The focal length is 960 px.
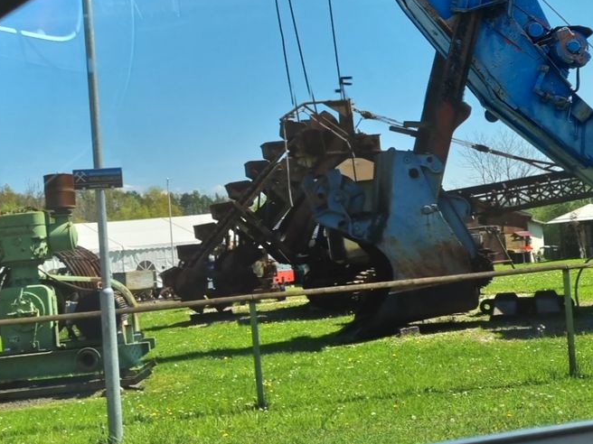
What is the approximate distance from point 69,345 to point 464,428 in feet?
13.6

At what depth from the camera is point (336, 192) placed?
10104 mm

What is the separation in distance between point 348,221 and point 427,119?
2.26m

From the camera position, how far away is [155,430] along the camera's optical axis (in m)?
5.91

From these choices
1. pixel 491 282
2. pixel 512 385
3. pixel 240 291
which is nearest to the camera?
pixel 512 385

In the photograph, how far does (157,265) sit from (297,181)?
358cm

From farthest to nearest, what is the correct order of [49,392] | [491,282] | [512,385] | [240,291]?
[240,291]
[491,282]
[49,392]
[512,385]

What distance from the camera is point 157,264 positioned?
16.5 metres

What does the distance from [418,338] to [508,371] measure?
2.26 metres

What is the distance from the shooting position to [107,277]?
20.6ft

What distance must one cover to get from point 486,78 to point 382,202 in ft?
5.52

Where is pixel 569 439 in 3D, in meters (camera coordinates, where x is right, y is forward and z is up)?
(0.57, 2.03, -0.45)

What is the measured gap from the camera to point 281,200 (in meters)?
15.3

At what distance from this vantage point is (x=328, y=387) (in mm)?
6873

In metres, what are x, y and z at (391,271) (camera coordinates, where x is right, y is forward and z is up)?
(0.98, 9.90, -0.50)

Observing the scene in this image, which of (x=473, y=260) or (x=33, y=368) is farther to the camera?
(x=473, y=260)

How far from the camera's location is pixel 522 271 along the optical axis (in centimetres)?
728

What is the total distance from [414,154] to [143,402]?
396 cm

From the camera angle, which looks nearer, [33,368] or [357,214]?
[33,368]

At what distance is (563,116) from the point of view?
9457 mm

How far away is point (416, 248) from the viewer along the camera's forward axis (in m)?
9.80

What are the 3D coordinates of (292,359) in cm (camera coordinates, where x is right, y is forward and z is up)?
(-3, 833, -118)
